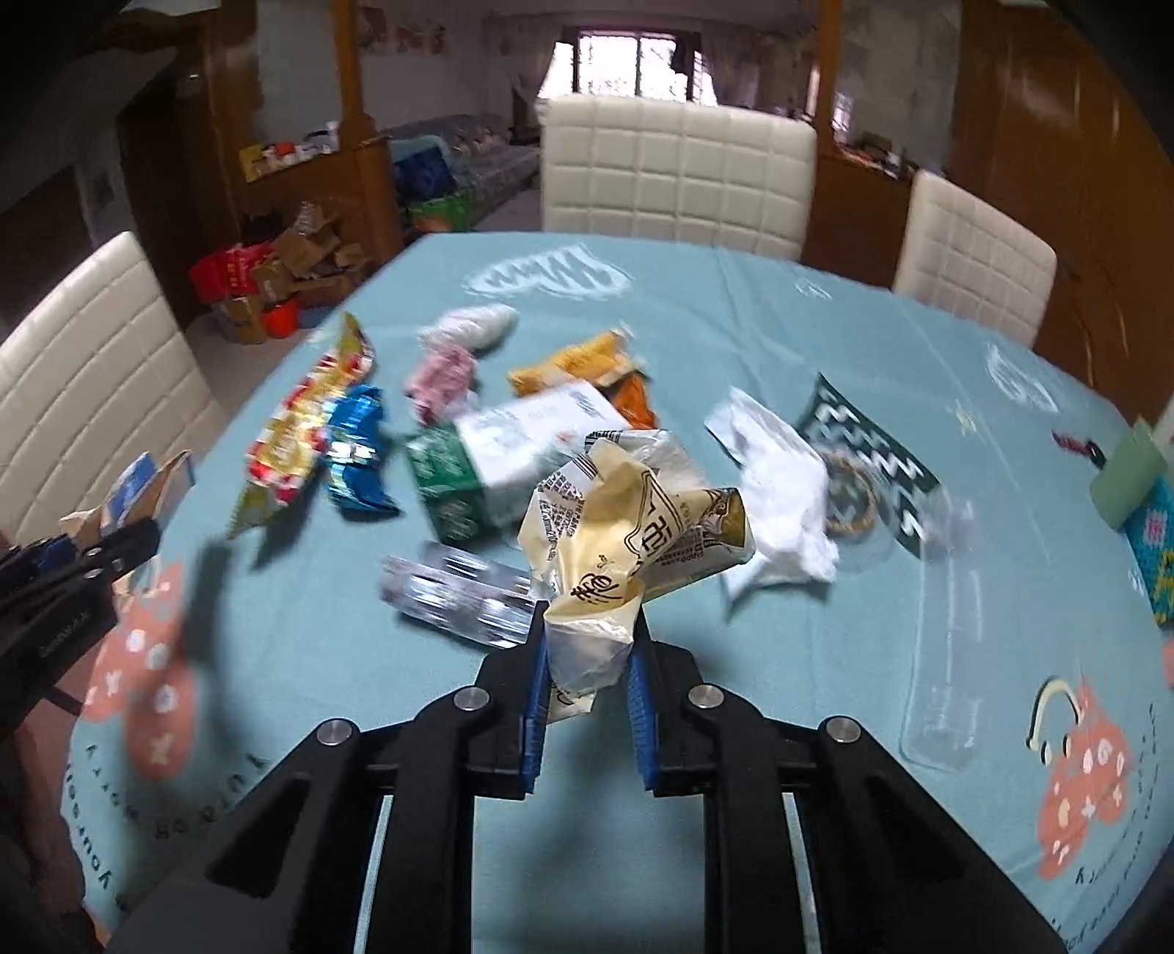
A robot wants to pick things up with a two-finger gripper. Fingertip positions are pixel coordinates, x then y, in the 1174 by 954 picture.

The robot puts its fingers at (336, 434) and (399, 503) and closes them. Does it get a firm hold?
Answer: No

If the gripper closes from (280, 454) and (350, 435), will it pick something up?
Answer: No

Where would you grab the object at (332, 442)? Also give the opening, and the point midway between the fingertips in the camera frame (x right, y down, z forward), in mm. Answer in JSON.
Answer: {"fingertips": [[320, 476], [399, 453]], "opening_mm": 52, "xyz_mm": [-132, -20, 238]}

